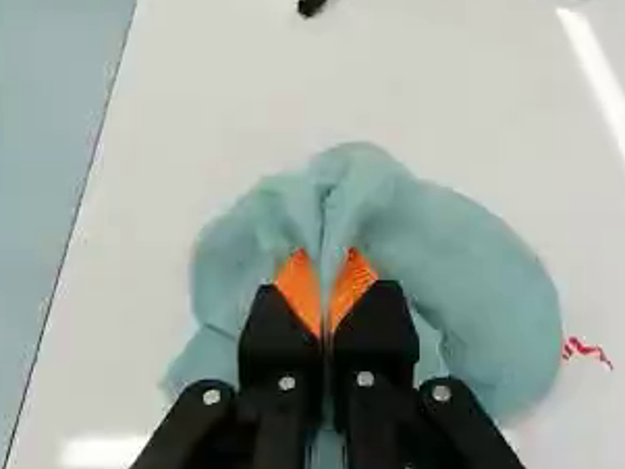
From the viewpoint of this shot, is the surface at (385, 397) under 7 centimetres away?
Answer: no
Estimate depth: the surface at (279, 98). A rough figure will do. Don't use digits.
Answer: forty centimetres
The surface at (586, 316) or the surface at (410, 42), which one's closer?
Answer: the surface at (586, 316)
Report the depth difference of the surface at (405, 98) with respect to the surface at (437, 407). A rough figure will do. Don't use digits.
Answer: twenty-five centimetres
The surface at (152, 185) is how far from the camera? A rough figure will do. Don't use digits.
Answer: thirty-seven centimetres
